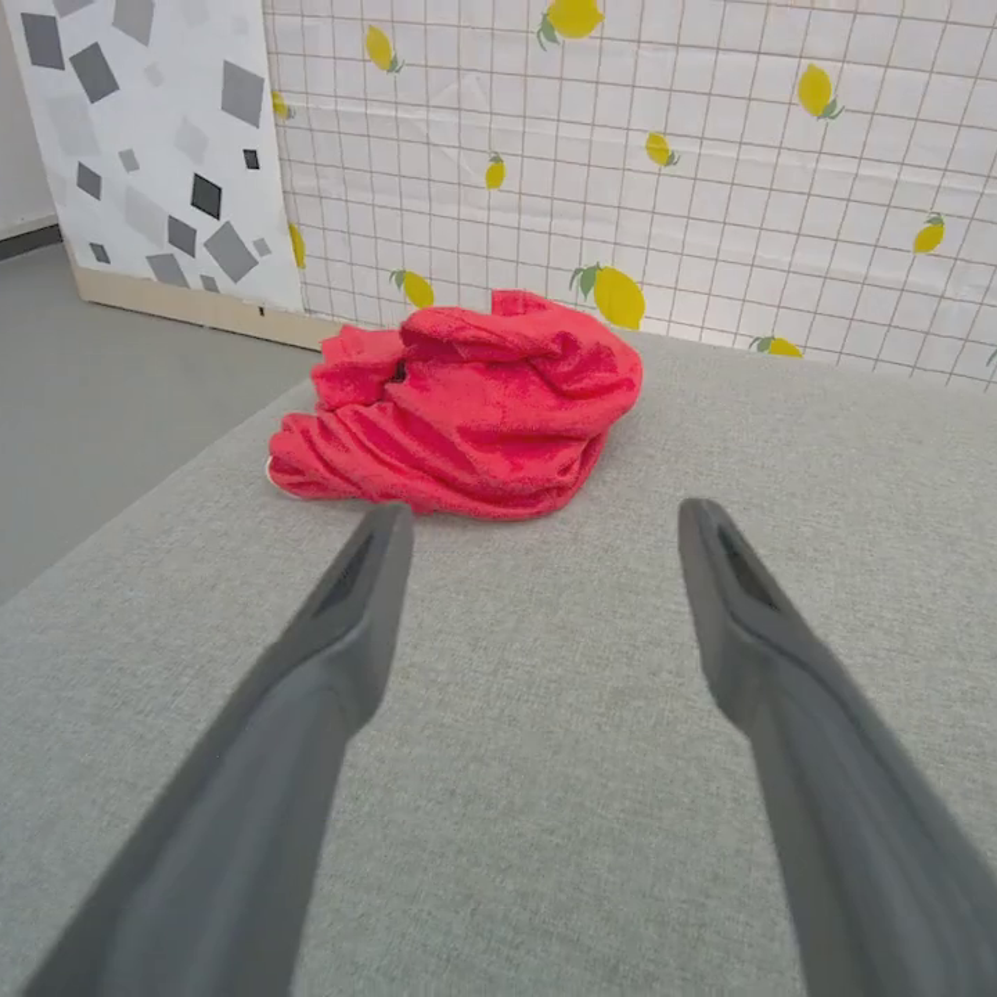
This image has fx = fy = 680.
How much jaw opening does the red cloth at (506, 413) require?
~0.095 metres.

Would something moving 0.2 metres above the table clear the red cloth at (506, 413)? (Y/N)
Y.

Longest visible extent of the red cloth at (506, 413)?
~0.159 metres.

